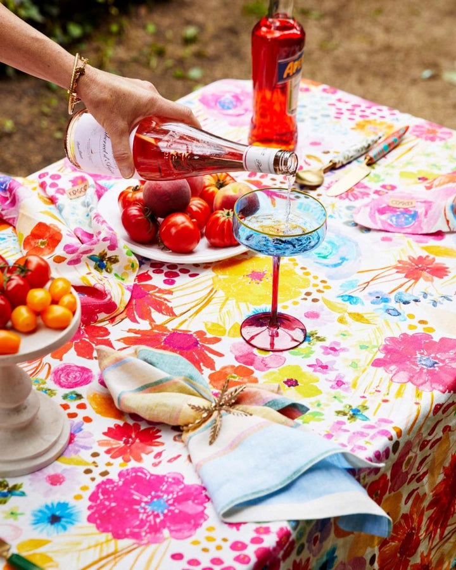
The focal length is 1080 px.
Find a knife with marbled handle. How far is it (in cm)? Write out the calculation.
Position in the image: (367, 161)
Endpoints: (327, 195), (408, 126)
Size in pixels = sqrt((408 - 327)**2 + (195 - 126)**2) = 106 px
Actual size ~ 15.5 cm
Distance from the camera = focal length * actual size / size in pixels = 1080 * 15.5 / 106 = 157.9 cm
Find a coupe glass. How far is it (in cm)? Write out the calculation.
Position in the image: (277, 240)
Endpoints: (272, 349), (281, 188)
Size in pixels = sqrt((281 - 272)**2 + (349 - 188)**2) = 161 px
Actual size ~ 18.7 cm
Distance from the camera = focal length * actual size / size in pixels = 1080 * 18.7 / 161 = 125.4 cm
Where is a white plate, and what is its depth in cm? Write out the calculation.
Position in the image: (155, 249)
Endpoints: (98, 207), (232, 256)
Size in pixels = sqrt((232 - 98)**2 + (256 - 207)**2) = 143 px
Actual size ~ 18.1 cm
Distance from the camera = focal length * actual size / size in pixels = 1080 * 18.1 / 143 = 136.7 cm
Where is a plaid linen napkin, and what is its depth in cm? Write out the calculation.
Position in the image: (244, 443)
Endpoints: (97, 351), (388, 534)
Size in pixels = sqrt((388 - 97)**2 + (534 - 351)**2) = 344 px
Actual size ~ 34.2 cm
Distance from the camera = focal length * actual size / size in pixels = 1080 * 34.2 / 344 = 107.4 cm
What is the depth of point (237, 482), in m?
1.04
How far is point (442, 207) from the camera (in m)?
1.43
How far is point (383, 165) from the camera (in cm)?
159.0
